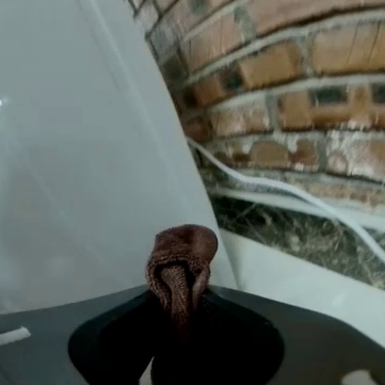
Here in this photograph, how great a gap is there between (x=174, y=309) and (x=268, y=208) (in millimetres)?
253

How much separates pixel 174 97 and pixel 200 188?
256mm

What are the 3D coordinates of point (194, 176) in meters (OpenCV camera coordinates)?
(0.002, -0.015, 0.146)

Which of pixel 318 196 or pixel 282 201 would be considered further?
pixel 282 201

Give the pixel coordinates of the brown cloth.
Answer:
[183,257]

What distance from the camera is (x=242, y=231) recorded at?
0.370m

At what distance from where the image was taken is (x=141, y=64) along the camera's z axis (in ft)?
0.326

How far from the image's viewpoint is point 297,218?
239 millimetres

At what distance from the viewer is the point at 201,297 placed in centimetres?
7.8

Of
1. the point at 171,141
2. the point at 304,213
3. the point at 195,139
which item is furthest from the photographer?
the point at 195,139

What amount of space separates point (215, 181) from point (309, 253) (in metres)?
0.243

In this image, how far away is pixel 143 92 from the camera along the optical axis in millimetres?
105

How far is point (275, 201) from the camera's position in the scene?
0.866ft

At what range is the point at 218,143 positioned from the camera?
0.306 meters

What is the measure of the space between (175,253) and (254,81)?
23.4 centimetres

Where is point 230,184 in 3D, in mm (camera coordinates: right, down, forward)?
(81, -17, 348)

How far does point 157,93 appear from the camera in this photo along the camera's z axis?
111mm

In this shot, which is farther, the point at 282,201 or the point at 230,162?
the point at 230,162
